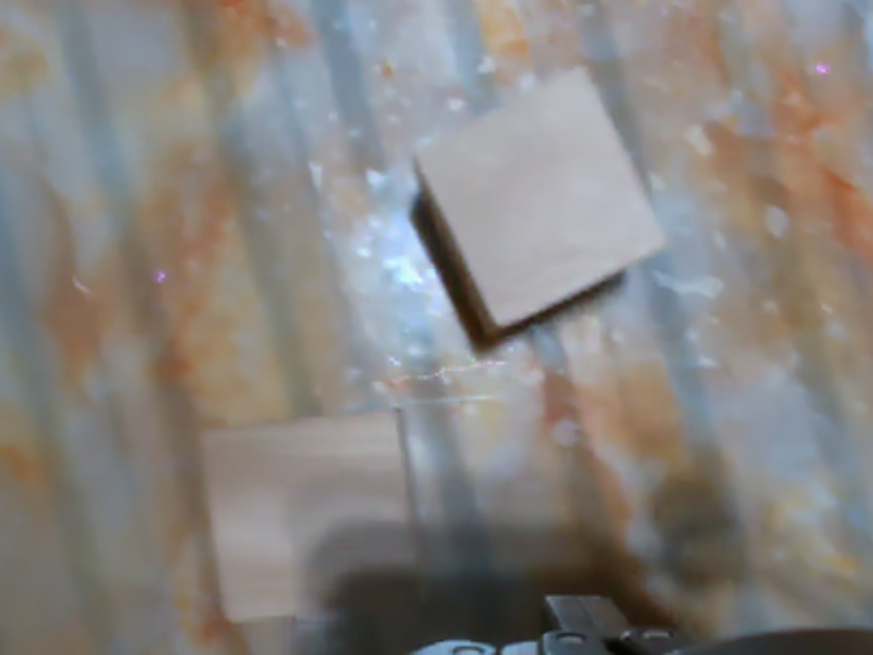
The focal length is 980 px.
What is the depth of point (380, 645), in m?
0.352
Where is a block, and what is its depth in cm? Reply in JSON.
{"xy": [538, 204], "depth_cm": 29.1}
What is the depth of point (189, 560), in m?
0.353
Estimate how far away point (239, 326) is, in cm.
35.3
